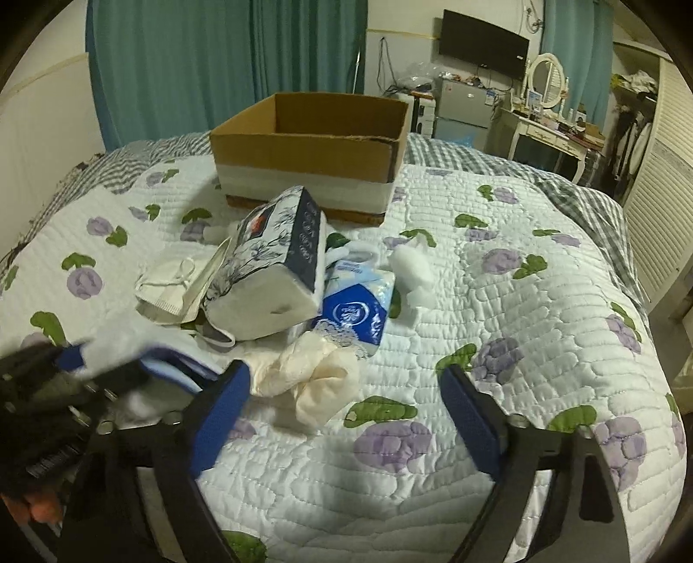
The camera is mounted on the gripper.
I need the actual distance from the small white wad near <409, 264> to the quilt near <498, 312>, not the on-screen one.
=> ~9.2 cm
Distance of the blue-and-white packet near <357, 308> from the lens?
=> ~19.9 cm
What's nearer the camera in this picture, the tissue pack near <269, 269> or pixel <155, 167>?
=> The tissue pack near <269, 269>
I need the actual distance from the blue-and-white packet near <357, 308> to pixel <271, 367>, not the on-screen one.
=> ~7.7 cm
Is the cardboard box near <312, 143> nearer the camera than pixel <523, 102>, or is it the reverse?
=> The cardboard box near <312, 143>
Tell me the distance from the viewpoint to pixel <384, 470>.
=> ~12.9 cm
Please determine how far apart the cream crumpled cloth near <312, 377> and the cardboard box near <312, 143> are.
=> ~21.2 cm
